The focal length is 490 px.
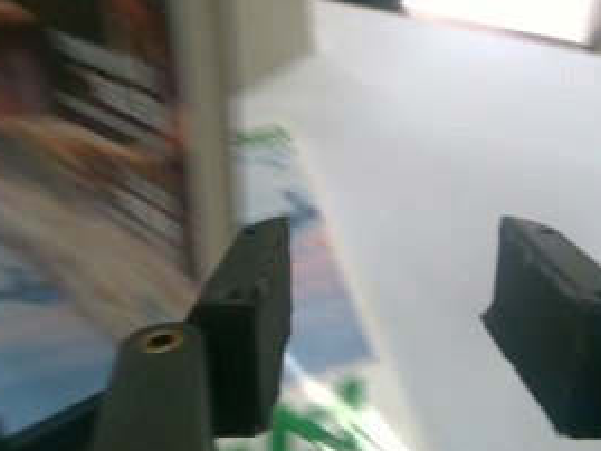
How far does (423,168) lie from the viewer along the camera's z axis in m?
0.291

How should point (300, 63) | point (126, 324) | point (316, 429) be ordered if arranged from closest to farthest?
point (316, 429)
point (126, 324)
point (300, 63)

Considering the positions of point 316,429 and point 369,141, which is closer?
point 316,429

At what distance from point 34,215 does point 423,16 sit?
6.387 feet

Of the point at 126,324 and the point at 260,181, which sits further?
the point at 260,181

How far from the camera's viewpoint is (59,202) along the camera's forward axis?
0.630ft

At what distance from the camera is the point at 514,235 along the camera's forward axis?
91mm

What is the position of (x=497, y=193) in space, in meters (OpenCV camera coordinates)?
(0.112, -0.018, 0.266)

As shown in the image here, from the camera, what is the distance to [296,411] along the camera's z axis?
177 millimetres

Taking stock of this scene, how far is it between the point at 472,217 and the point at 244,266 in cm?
20.2

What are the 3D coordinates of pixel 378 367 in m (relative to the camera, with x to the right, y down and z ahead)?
(0.030, 0.055, 0.185)

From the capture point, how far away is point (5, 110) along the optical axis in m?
0.177

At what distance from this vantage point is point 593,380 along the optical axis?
0.070 m

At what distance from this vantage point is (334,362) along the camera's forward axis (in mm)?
189

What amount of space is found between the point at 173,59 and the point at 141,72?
0.013 m

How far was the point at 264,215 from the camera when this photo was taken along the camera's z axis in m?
0.256

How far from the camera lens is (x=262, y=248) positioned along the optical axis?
0.292ft

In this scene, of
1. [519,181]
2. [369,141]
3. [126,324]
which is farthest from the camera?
[369,141]

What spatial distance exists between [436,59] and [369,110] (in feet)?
0.308

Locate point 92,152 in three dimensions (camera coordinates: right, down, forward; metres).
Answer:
(-0.063, -0.022, 0.156)

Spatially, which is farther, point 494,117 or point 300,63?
point 300,63
